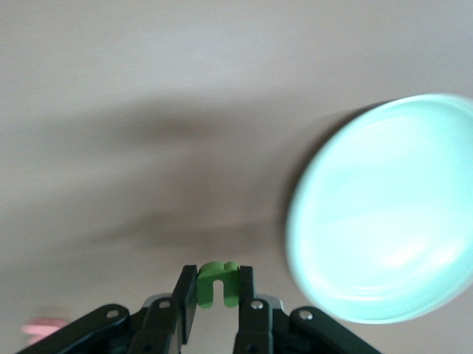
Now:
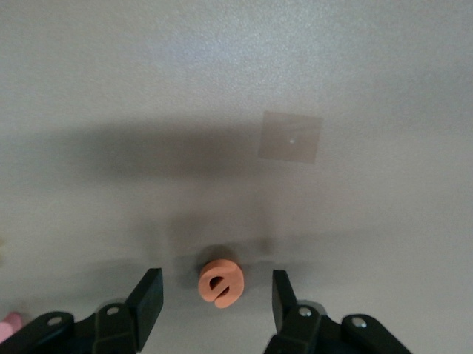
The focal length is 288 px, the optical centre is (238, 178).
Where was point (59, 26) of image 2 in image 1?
out of view
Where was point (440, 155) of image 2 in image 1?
hidden
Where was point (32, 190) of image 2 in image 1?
out of view
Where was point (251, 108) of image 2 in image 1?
[17, 342]
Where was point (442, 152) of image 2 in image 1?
hidden
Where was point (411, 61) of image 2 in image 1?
[115, 300]
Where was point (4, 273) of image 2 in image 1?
out of view
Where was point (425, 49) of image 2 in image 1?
[121, 294]
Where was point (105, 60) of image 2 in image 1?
out of view
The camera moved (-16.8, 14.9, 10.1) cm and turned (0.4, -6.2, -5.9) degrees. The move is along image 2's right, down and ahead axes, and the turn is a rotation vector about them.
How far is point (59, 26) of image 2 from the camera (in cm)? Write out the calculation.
In image 1: out of view, so can't triangulate
Estimated depth ≈ 13.1 cm
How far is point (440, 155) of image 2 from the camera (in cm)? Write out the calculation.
In image 1: hidden, so can't triangulate
Estimated depth ≈ 15.1 cm
